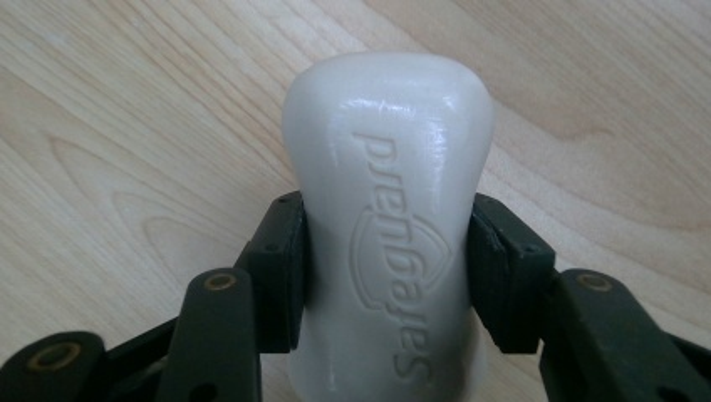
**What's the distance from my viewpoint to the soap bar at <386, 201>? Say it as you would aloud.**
Eight centimetres.

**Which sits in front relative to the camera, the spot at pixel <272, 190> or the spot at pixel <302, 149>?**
The spot at pixel <302, 149>.

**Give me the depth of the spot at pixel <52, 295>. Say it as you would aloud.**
Thirteen centimetres.

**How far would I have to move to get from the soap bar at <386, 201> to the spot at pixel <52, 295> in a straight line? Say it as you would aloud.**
Fourteen centimetres.

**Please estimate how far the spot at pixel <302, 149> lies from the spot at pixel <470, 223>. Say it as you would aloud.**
Four centimetres.

